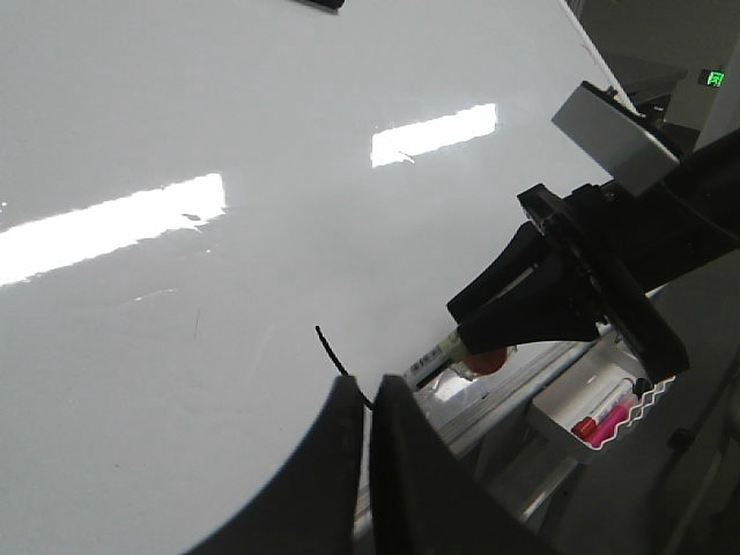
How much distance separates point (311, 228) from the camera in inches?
14.89

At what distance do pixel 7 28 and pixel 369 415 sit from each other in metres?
0.284

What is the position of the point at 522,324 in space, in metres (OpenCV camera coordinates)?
(0.082, 0.038, 0.310)

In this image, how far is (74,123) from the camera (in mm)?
313

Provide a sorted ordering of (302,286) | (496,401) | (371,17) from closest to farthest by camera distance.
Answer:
(302,286) → (496,401) → (371,17)

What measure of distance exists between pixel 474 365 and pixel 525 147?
31.2 cm

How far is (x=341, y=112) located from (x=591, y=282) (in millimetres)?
237

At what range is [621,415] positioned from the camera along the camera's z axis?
0.659 m

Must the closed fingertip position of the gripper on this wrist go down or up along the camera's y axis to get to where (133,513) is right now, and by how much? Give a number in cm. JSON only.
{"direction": "down", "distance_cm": 8.1}

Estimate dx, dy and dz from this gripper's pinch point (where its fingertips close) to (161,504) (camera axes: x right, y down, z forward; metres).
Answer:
(-0.094, 0.080, 0.143)

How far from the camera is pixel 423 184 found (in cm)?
46.4

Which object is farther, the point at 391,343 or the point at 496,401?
the point at 496,401

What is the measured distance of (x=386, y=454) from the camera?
0.084 meters

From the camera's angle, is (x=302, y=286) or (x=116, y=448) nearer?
(x=116, y=448)

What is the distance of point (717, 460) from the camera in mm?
1179

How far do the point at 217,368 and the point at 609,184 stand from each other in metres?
0.234

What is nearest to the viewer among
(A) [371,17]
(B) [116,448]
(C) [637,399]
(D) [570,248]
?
(B) [116,448]

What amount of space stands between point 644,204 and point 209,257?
0.772ft

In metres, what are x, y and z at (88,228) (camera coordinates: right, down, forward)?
(-0.144, -0.013, 0.294)

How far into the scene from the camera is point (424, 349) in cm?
39.1

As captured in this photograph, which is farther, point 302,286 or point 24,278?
point 302,286

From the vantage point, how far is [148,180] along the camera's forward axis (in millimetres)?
324

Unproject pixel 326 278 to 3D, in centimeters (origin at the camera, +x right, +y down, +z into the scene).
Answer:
(-2.9, 1.5, 36.8)

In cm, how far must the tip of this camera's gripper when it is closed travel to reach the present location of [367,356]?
24.6

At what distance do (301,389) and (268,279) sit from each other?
68 mm

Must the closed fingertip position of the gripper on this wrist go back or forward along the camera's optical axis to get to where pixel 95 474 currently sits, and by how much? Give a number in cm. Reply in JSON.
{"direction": "forward", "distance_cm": 13.4}

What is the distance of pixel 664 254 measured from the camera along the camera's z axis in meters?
0.290
